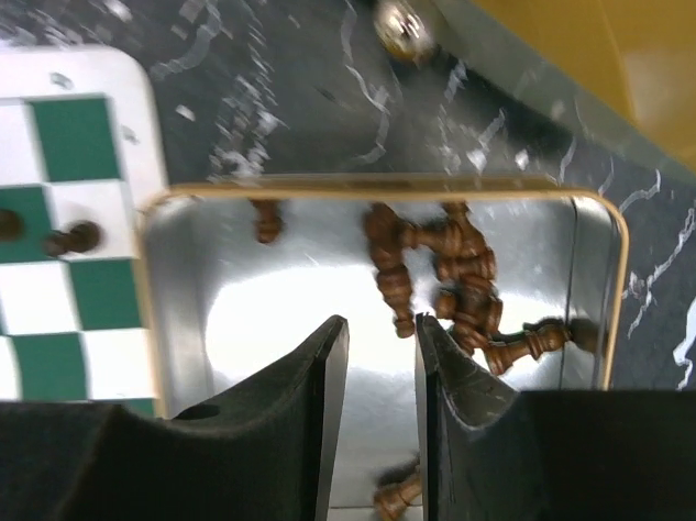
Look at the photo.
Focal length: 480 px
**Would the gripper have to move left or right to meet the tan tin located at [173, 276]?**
Left

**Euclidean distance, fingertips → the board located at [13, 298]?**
203 millimetres

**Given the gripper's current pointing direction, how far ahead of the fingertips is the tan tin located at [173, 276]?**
55 millimetres

